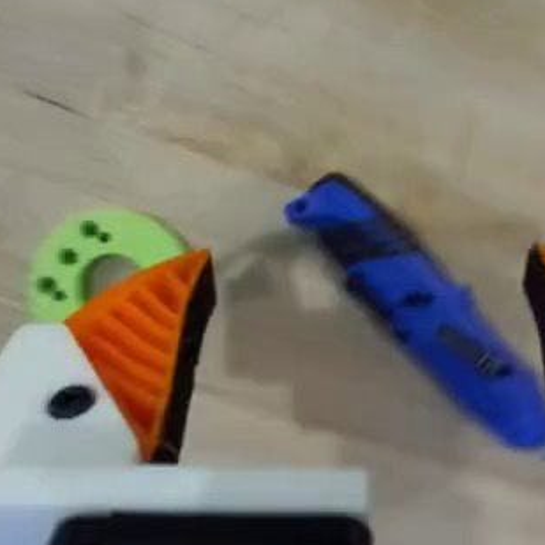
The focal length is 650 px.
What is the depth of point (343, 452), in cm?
39.7
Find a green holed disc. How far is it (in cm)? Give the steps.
Pixel: (97, 233)
Edge pixels: (26, 291), (155, 218)
Size in pixels = √((155 - 26)² + (291 - 218)²) = 148 px
True size ≈ 8.0 cm
Depth = focal length · true size / size in pixels = 650 · 8.0 / 148 = 35.1 cm
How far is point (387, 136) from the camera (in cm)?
41.2
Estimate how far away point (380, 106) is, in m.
0.413
